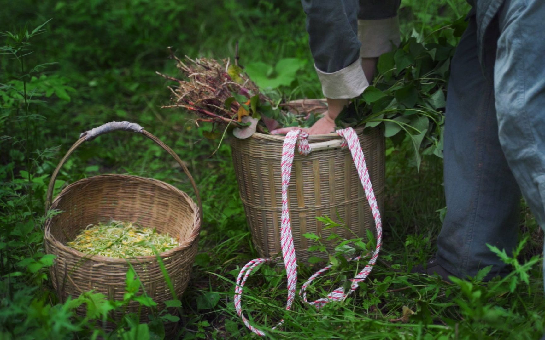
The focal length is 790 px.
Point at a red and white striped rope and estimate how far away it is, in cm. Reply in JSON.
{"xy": [288, 235], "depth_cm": 193.5}
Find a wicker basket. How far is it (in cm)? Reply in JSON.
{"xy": [122, 208], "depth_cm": 212.2}
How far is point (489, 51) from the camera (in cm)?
175.1
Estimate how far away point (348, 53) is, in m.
1.802
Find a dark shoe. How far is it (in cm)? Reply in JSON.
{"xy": [433, 270], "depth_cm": 194.2}
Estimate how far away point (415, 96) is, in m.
1.949
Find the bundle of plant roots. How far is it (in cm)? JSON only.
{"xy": [214, 90], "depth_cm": 198.9}
